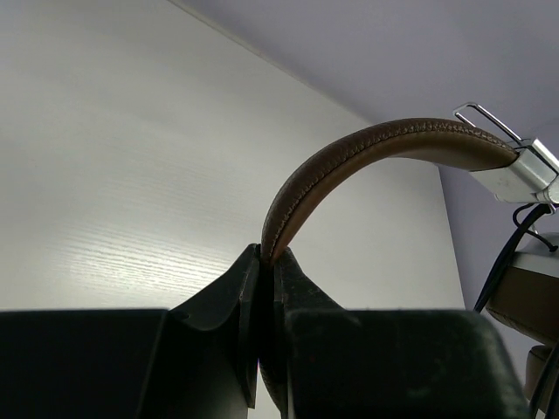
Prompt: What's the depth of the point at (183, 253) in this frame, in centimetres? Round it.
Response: 36 centimetres

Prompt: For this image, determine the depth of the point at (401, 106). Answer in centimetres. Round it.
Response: 66 centimetres

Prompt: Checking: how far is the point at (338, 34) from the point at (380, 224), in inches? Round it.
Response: 12 inches

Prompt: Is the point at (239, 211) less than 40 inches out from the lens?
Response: yes

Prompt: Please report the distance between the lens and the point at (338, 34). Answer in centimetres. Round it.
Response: 52 centimetres

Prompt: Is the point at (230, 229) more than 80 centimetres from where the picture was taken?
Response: no

